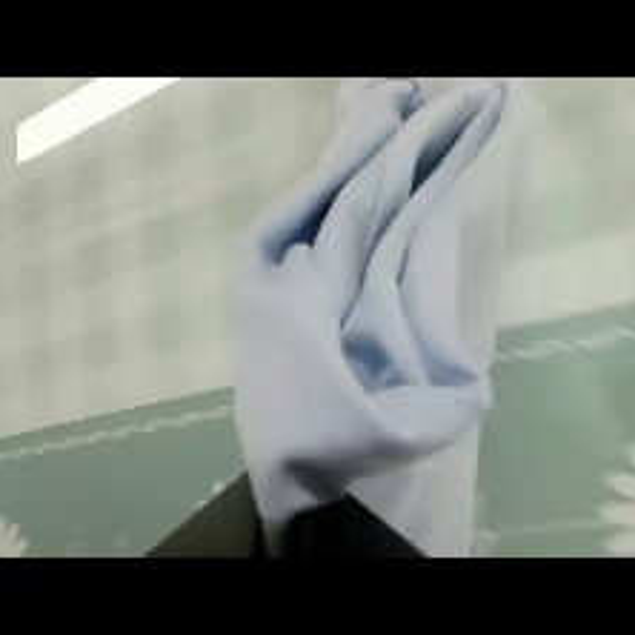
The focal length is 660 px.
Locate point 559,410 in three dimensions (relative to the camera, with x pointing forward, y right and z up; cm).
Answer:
(39.2, 14.1, -5.5)

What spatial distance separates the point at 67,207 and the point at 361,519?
51.2 centimetres

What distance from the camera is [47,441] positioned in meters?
0.587

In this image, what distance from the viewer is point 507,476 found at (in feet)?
1.329

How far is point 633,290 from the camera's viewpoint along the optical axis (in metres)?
0.376

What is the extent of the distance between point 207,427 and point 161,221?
172 mm

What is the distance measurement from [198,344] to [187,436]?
2.94 inches

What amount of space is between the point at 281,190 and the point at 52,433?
31.1 cm

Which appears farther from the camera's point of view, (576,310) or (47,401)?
(47,401)

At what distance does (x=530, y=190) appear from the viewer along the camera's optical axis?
402 mm

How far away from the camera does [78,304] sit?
574mm

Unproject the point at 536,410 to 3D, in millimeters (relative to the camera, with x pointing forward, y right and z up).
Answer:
(398, 130, -56)

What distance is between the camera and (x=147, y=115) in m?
0.541

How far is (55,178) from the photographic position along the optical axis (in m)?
0.588

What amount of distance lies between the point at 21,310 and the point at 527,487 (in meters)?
0.469

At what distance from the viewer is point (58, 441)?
1.907ft

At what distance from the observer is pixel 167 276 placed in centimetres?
52.9

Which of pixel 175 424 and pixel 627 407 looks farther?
pixel 175 424

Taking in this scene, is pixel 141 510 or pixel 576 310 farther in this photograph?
pixel 141 510

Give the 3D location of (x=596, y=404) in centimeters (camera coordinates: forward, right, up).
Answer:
(38.3, 15.8, -5.0)

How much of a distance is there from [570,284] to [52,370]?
1.439ft
